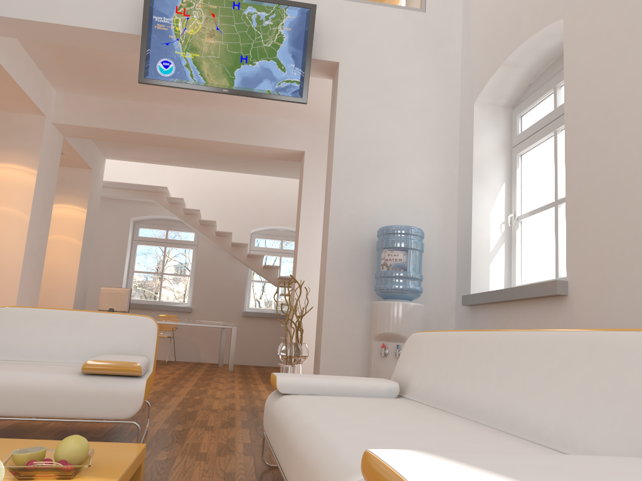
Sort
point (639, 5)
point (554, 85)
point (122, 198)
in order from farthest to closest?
point (122, 198)
point (554, 85)
point (639, 5)

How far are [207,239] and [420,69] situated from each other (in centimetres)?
678

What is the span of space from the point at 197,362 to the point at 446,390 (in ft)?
29.6

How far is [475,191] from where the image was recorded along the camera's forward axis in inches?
179

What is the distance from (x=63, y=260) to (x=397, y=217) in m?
5.99

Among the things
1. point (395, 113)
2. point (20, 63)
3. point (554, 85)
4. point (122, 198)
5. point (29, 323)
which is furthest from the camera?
point (122, 198)

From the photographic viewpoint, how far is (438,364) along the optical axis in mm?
2192

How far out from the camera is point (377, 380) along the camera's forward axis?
2.41 m

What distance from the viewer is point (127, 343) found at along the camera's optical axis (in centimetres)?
316

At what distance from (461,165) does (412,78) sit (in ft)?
2.94

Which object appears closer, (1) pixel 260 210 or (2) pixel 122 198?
(2) pixel 122 198

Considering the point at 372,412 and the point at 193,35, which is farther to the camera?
the point at 193,35

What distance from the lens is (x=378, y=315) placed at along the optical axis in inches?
166

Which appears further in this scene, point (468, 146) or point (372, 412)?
point (468, 146)

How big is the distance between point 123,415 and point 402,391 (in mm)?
1268

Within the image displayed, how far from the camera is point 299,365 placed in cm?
467

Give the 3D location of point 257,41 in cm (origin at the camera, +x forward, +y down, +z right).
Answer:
(462, -165, -52)

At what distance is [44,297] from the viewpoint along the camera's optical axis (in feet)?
27.6

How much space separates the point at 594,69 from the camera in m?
3.05

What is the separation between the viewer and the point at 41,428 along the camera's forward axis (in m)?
3.09

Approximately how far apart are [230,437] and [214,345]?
7546mm

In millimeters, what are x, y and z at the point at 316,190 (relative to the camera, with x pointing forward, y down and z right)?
(7212, -655, -53)

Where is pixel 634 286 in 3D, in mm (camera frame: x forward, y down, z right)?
(2582, 214, 1457)
